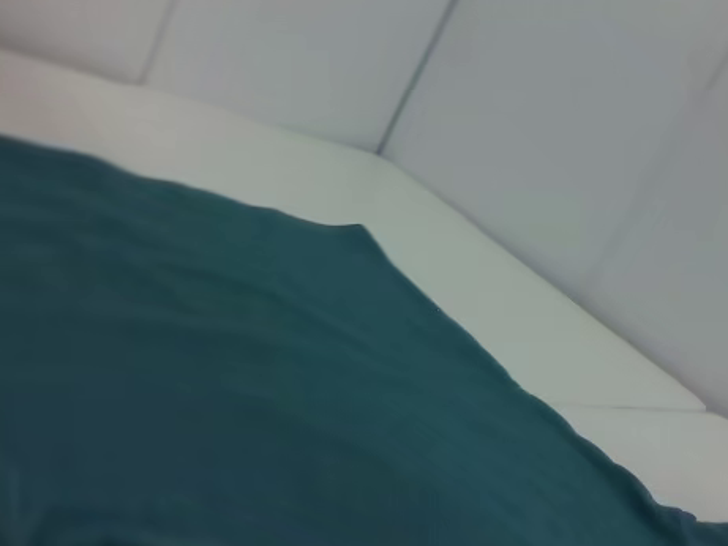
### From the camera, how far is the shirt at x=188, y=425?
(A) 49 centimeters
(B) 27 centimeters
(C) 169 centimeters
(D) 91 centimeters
A

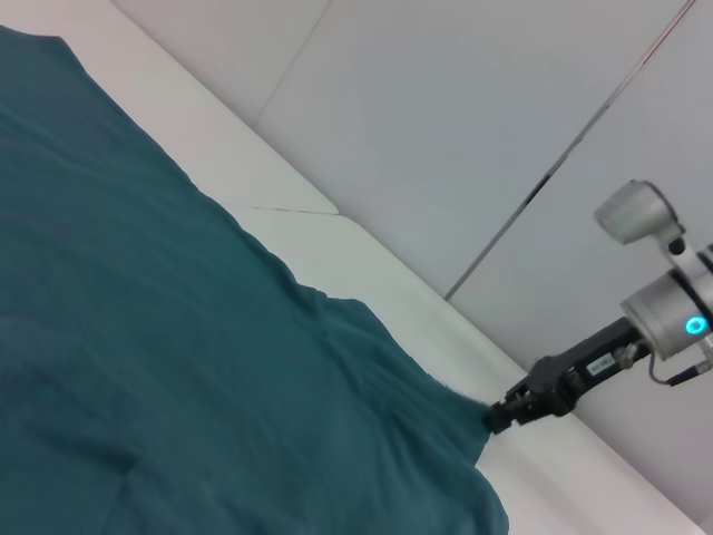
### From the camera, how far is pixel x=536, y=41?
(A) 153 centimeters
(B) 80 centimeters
B

